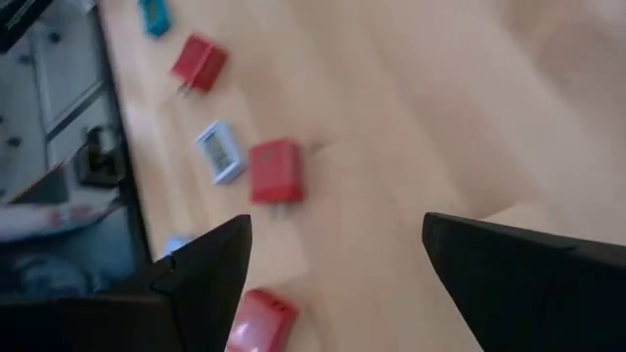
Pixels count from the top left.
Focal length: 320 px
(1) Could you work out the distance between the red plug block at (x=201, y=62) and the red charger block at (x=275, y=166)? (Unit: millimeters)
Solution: 164 millimetres
